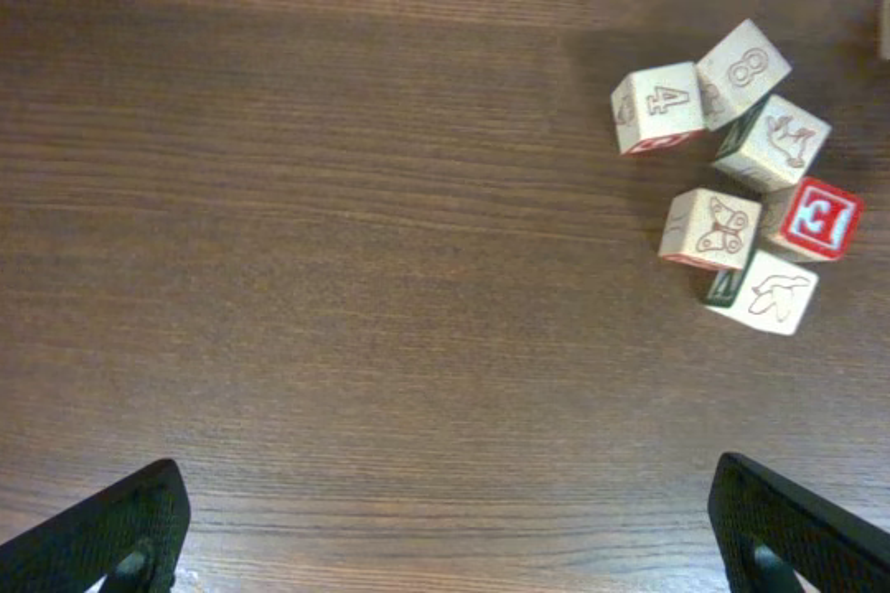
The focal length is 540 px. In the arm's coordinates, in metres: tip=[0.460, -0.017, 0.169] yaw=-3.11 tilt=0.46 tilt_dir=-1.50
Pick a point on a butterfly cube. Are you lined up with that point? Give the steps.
Butterfly cube: pixel (712, 219)
Going straight down, the gripper lands at: (458, 364)
Error right in the image ≈ 0.113 m
Error up in the image ≈ 0.069 m
Image right, in the arm's axes = (cos(yaw), sin(yaw)) = (cos(-3.11), sin(-3.11)) = (-1.000, -0.032)
Image up, in the arm's axes = (-sin(yaw), cos(yaw)) = (0.032, -1.000)
Move = error right × image right + error up × image up = 0.113 × (-1.000, -0.032) + 0.069 × (0.032, -1.000) = (-0.111, -0.073) m
Goal = tip + move = (0.460, -0.017) + (-0.111, -0.073) = (0.349, -0.090) m
Length of the move = √((-0.111)² + (-0.073)²) = 0.133 m
Lined up (within 0.02 m)? 0.133 ≥ 0.02, so no
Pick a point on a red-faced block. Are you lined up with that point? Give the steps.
Red-faced block: pixel (811, 213)
Going straight down, the gripper lands at: (458, 364)
Error right in the image ≈ 0.157 m
Error up in the image ≈ 0.073 m
Image right, in the arm's axes = (cos(yaw), sin(yaw)) = (cos(-3.11), sin(-3.11)) = (-1.000, -0.032)
Image up, in the arm's axes = (-sin(yaw), cos(yaw)) = (0.032, -1.000)
Move = error right × image right + error up × image up = 0.157 × (-1.000, -0.032) + 0.073 × (0.032, -1.000) = (-0.155, -0.078) m
Goal = tip + move = (0.460, -0.017) + (-0.155, -0.078) = (0.305, -0.095) m
Length of the move = √((-0.155)² + (-0.078)²) = 0.174 m
Lined up (within 0.02 m)? 0.174 ≥ 0.02, so no
